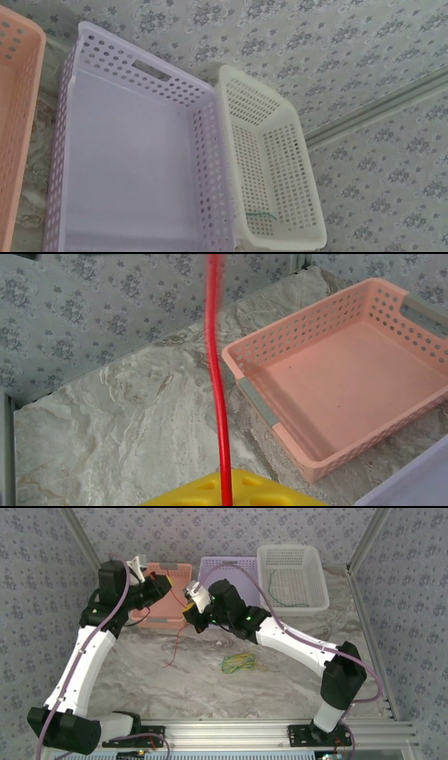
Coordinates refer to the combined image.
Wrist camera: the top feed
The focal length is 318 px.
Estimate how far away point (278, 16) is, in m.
0.528
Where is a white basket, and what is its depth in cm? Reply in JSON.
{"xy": [269, 173], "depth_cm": 75.3}
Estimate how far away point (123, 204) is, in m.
0.458
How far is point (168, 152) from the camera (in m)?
0.557
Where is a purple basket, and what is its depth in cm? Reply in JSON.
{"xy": [132, 165], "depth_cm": 49.2}
